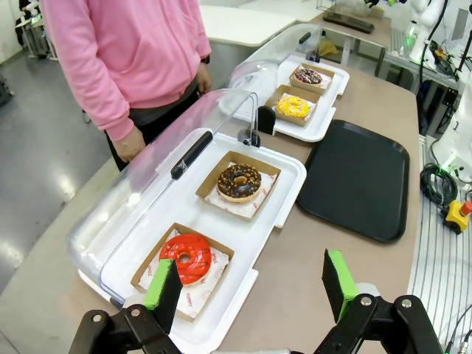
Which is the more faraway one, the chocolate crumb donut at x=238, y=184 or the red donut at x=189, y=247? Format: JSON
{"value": "chocolate crumb donut"}
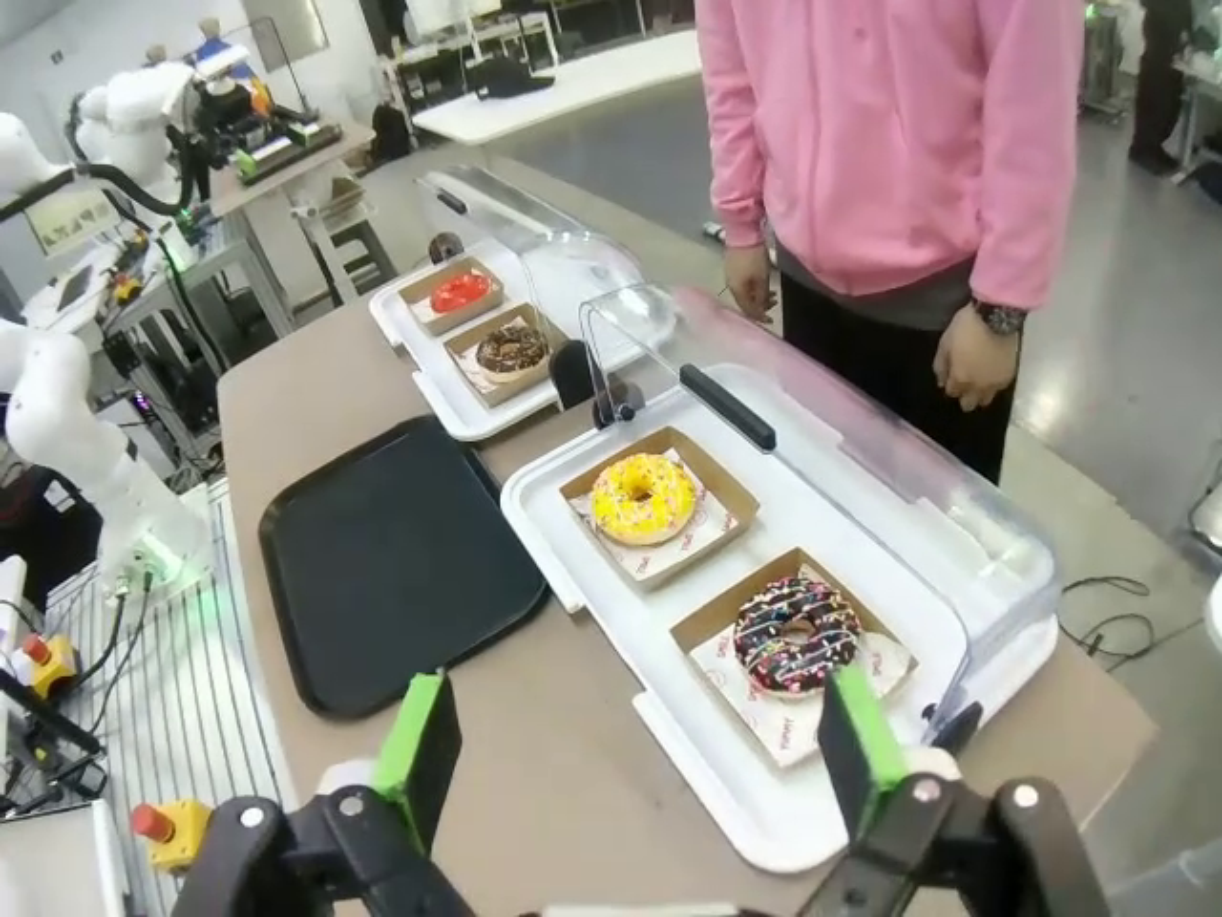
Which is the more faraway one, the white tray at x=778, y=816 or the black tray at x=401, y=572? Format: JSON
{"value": "black tray"}
